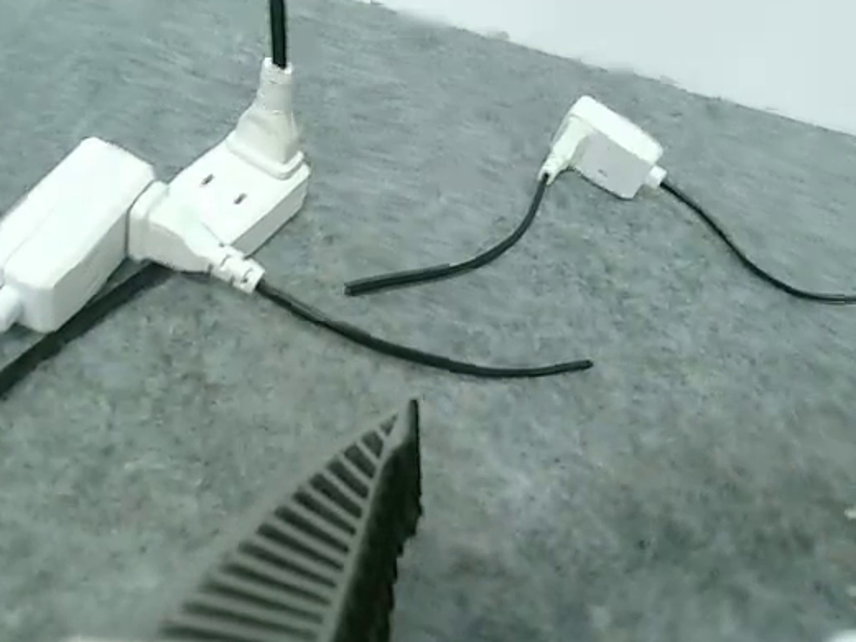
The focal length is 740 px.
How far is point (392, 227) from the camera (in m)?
0.290
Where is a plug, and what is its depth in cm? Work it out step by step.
Location: (598, 142)
Opposite edges: (558, 131), (651, 187)
Size in pixels = √((651 - 558)² + (187 - 131)²) = 109 px
Physical size ≈ 5.6 cm
Depth = focal length × physical size / size in pixels = 740 × 5.6 / 109 = 38.0 cm
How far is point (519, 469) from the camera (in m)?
0.234
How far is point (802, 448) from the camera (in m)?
0.297
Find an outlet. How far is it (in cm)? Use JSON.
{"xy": [244, 203], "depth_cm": 23.8}
